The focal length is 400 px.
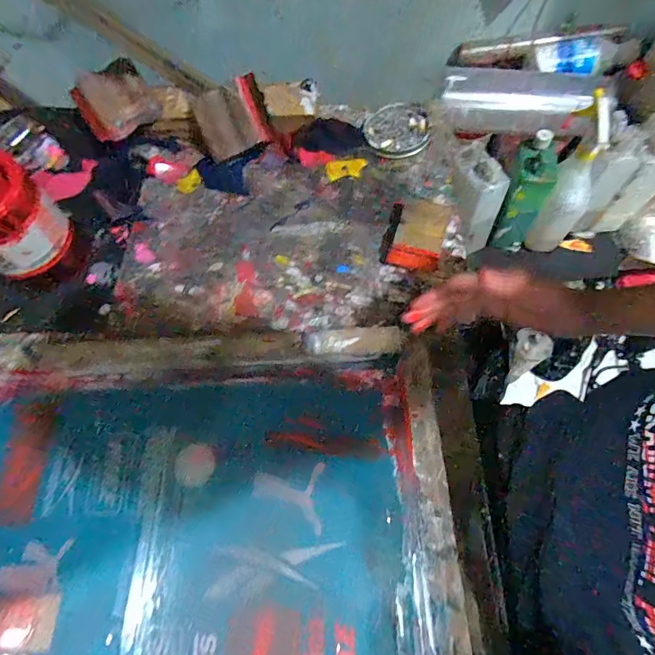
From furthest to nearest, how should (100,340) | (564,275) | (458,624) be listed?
(564,275) > (100,340) > (458,624)

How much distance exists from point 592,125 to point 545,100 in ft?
0.304

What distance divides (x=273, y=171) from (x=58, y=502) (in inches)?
18.98

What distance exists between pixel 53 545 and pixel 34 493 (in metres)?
0.057

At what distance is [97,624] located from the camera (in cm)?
37.7

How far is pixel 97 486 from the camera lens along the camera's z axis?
1.380ft

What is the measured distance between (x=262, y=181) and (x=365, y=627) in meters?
0.543

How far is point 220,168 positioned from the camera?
577mm

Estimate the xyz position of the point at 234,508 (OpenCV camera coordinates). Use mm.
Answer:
(-93, 181, 401)

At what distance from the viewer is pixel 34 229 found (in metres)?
0.448

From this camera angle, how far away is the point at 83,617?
378mm

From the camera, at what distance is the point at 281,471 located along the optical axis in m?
0.416

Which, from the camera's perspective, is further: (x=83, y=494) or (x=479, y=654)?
(x=83, y=494)

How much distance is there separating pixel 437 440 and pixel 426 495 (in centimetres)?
5.3

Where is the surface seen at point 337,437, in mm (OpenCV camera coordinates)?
(11, 118, 428)

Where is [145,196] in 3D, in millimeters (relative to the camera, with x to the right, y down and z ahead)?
(-262, -189, 578)

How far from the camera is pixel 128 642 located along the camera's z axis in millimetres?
367

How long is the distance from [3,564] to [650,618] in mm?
537

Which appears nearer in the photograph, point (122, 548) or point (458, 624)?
point (458, 624)

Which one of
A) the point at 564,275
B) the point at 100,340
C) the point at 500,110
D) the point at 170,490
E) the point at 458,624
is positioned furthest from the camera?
the point at 564,275

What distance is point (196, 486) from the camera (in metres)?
0.412

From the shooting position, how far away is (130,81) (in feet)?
1.901

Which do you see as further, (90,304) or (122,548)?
(90,304)
